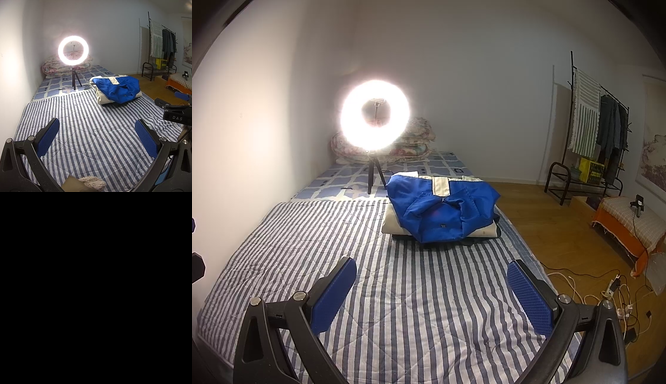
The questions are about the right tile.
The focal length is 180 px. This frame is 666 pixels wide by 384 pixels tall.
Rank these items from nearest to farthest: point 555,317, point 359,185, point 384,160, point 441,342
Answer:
1. point 555,317
2. point 441,342
3. point 359,185
4. point 384,160

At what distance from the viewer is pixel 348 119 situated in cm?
68.4

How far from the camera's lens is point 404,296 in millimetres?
311

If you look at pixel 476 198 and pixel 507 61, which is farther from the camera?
pixel 507 61

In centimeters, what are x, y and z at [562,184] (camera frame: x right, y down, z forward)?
(165.5, -24.6, 183.4)

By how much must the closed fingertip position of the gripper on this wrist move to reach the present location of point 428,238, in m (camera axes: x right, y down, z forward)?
(-0.002, 0.044, 0.294)

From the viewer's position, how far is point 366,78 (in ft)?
4.443

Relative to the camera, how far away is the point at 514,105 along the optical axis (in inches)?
63.59

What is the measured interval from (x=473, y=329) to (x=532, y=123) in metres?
2.163

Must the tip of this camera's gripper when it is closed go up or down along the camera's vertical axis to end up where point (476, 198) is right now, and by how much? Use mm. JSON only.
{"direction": "up", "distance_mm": 49}

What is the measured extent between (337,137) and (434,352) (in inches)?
52.77

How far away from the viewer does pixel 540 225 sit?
1203 mm

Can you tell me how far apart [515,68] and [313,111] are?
1.958 metres

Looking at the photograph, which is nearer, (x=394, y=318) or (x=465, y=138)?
(x=394, y=318)

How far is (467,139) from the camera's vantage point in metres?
1.745

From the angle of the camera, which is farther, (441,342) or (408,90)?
(408,90)

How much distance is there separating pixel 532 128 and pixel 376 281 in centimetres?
216.3

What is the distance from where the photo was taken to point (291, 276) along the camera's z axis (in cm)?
32.6

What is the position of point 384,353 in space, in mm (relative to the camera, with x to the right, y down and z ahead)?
(-67, 230, 208)

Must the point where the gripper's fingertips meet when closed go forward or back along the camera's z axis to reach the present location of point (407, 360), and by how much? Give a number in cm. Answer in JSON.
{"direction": "forward", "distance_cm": 6.9}

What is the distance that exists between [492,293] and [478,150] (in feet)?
5.591

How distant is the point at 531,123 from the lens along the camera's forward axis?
1711 millimetres

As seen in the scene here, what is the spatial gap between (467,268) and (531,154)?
2014 millimetres

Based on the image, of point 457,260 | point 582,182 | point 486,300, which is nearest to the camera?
point 486,300

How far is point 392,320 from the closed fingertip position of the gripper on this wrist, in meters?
0.219

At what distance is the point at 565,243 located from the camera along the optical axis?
1.015 meters

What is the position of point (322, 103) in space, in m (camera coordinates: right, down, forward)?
(-0.707, -0.668, 0.939)
